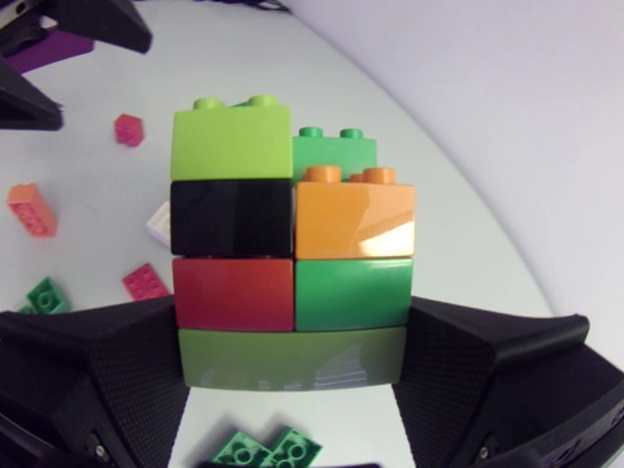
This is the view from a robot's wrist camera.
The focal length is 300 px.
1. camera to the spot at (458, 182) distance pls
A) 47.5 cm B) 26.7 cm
A
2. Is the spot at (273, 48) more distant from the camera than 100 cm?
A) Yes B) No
B
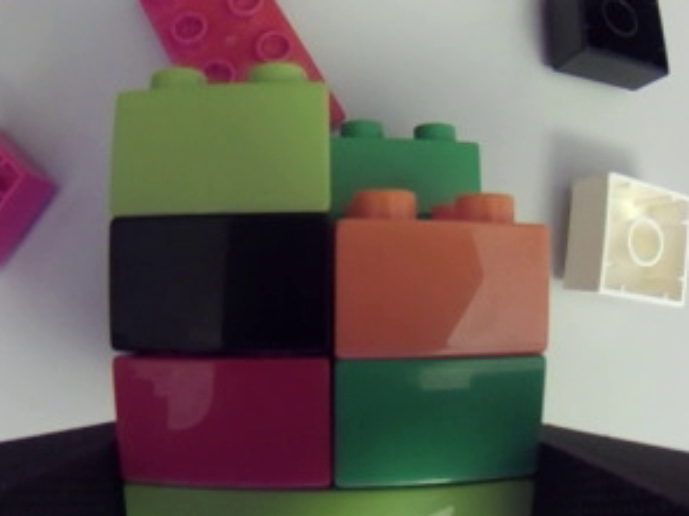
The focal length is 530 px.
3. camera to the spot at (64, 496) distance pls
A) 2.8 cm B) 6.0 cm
B
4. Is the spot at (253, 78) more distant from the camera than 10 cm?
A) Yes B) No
B
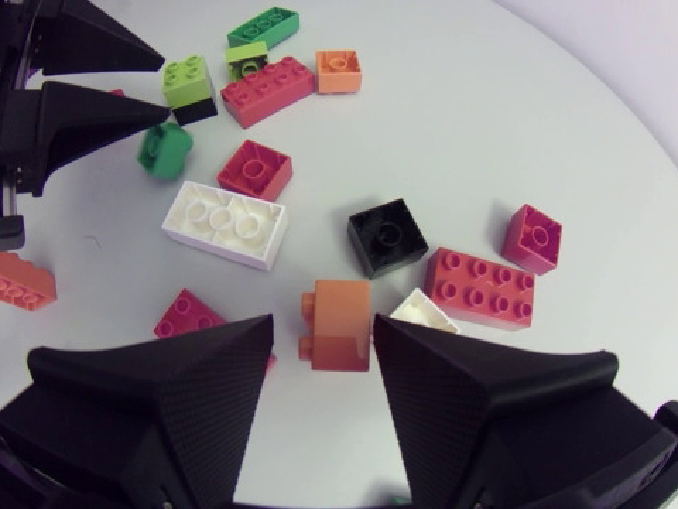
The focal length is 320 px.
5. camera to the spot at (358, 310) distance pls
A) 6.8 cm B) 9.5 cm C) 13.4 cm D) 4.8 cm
C
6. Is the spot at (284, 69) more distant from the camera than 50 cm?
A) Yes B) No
B
